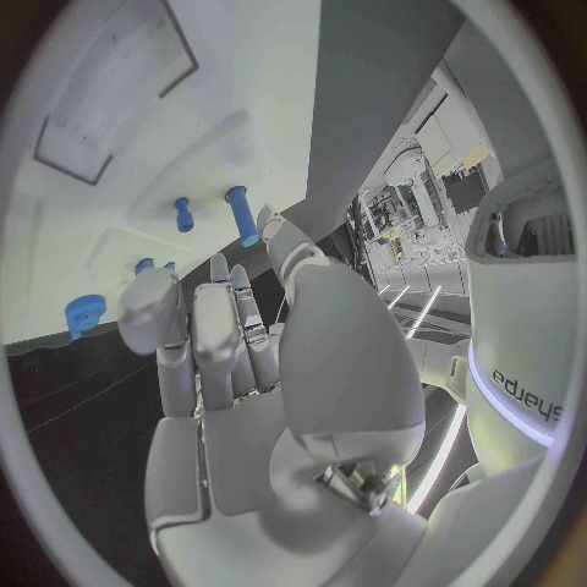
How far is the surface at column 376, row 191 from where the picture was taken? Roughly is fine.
262 cm
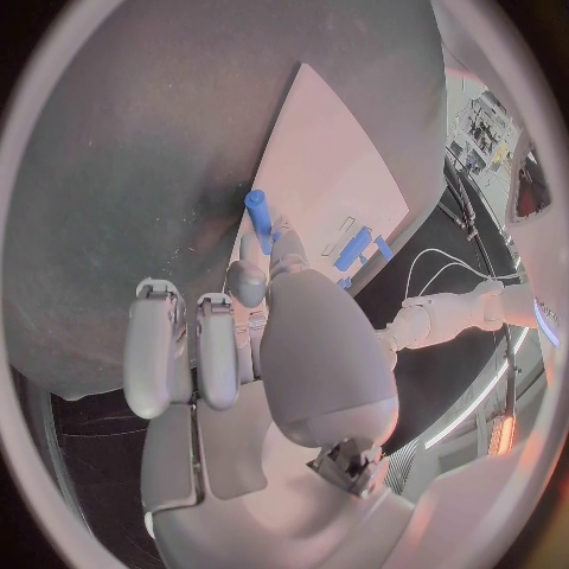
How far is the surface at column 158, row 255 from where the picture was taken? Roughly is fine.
10 cm
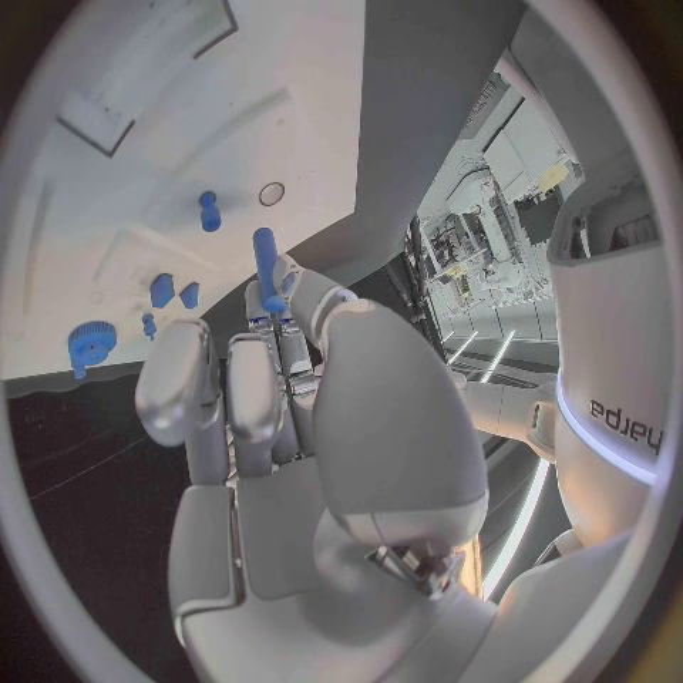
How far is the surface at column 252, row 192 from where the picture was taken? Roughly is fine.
13 cm
